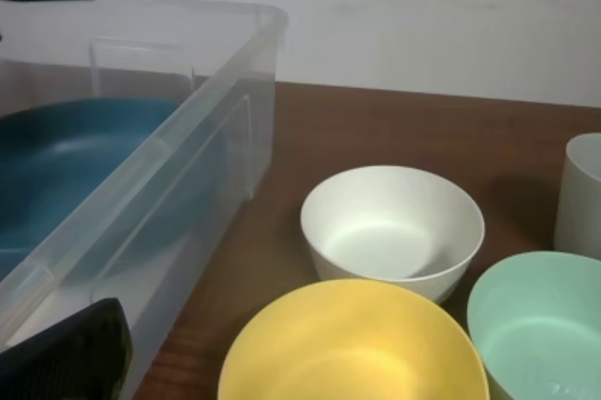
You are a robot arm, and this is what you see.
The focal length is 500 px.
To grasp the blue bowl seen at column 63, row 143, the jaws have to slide left.
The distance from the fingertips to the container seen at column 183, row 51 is 42.5 centimeters.
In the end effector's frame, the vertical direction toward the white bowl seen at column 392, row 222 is down.
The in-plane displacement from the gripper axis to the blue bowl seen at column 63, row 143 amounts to 26.6 centimeters to the left and 10.7 centimeters down.
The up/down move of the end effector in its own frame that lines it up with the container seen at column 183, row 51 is 4.4 centimeters down.
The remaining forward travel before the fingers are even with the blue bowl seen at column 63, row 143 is 31.5 centimeters.
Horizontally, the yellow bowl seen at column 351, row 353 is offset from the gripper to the left.
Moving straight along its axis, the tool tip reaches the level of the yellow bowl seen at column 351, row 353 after 13.3 centimeters.
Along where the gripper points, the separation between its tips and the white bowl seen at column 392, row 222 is 24.9 centimeters.
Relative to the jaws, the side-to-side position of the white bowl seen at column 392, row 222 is 1.6 centimeters to the right.
